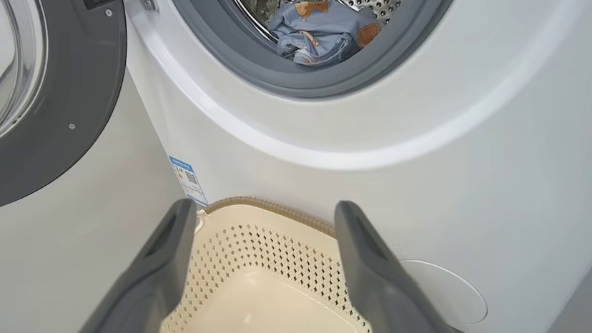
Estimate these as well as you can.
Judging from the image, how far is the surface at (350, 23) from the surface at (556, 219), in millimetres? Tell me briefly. Roughly 253mm.
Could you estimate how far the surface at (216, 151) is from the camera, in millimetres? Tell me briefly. 492mm, roughly.
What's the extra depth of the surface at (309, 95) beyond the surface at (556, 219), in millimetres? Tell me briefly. 85mm farther.
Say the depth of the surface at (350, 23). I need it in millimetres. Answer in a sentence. It's 376mm away.
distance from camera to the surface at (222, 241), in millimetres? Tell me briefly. 508mm, roughly.
